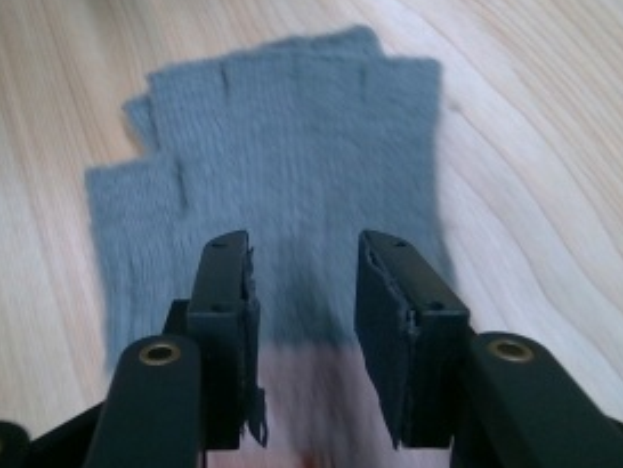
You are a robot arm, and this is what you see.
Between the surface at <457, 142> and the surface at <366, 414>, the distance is 9.4 centimetres.
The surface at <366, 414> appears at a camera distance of 14.9 centimetres.
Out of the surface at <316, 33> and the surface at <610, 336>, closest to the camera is the surface at <610, 336>.
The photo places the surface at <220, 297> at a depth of 7.7 centimetres.
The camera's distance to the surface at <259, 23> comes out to 18.8 centimetres.
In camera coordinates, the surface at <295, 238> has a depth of 15.6 centimetres.
